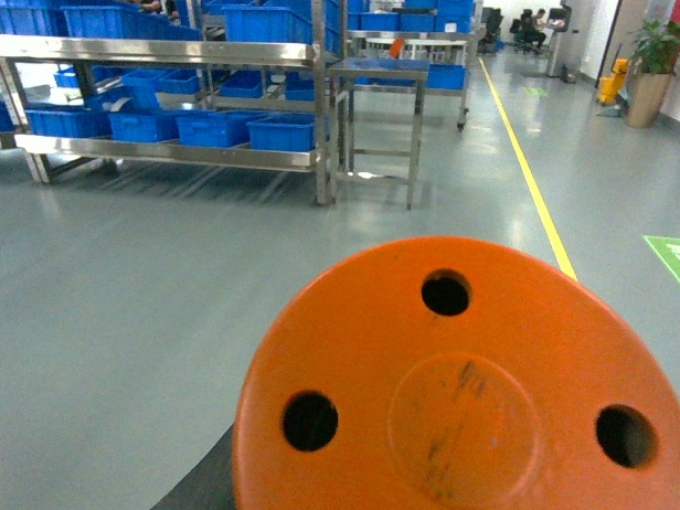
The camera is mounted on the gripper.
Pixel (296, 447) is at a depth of 7.3 cm.
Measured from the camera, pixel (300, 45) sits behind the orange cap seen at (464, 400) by 207.7 cm.
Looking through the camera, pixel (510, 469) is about 6.3 cm away.
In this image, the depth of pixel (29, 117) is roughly 268.9 cm.
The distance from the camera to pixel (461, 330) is 7.6 cm.
